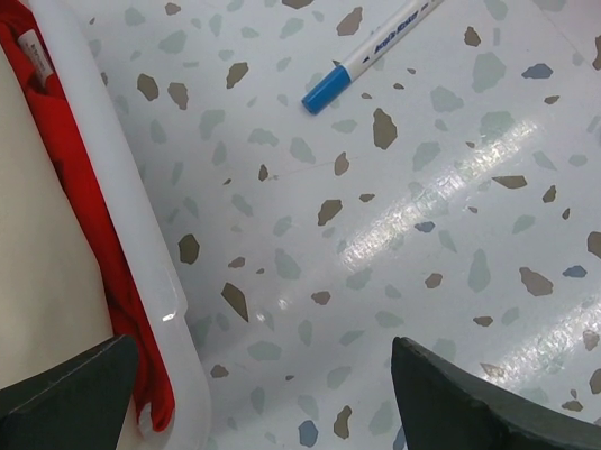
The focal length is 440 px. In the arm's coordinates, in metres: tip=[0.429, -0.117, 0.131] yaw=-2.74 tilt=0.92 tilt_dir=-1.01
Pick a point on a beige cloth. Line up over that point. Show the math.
Beige cloth: pixel (14, 303)
Spot straight below the gripper: (310, 326)
Gap right in the picture ≈ -0.091 m
Gap up in the picture ≈ 0.014 m
Picture right, in the arm's axes = (cos(yaw), sin(yaw)) = (cos(-2.74), sin(-2.74)) = (-0.920, -0.391)
Picture up, in the arm's axes = (-sin(yaw), cos(yaw)) = (0.391, -0.920)
Move = gap right * picture right + gap up * picture up = -0.091 * (-0.920, -0.391) + 0.014 * (0.391, -0.920) = (0.089, 0.023) m
New position = tip + move = (0.429, -0.117) + (0.089, 0.023) = (0.518, -0.094) m
Distance to move = sqrt(0.089^2 + 0.023^2) = 0.092 m
Lined up before the move (within 0.02 m)? 0.092 >= 0.02, so no
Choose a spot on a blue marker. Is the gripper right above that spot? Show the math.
Blue marker: pixel (365, 56)
Spot straight below the gripper: (310, 326)
Gap right in the picture ≈ 0.034 m
Gap up in the picture ≈ 0.159 m
Picture right, in the arm's axes = (cos(yaw), sin(yaw)) = (cos(-2.74), sin(-2.74)) = (-0.920, -0.391)
Picture up, in the arm's axes = (-sin(yaw), cos(yaw)) = (0.391, -0.920)
Move = gap right * picture right + gap up * picture up = 0.034 * (-0.920, -0.391) + 0.159 * (0.391, -0.920) = (0.031, -0.160) m
New position = tip + move = (0.429, -0.117) + (0.031, -0.160) = (0.460, -0.277) m
Distance to move = sqrt(0.031^2 + (-0.160)^2) = 0.163 m
Lined up (within 0.02 m)? 0.163 >= 0.02, so no
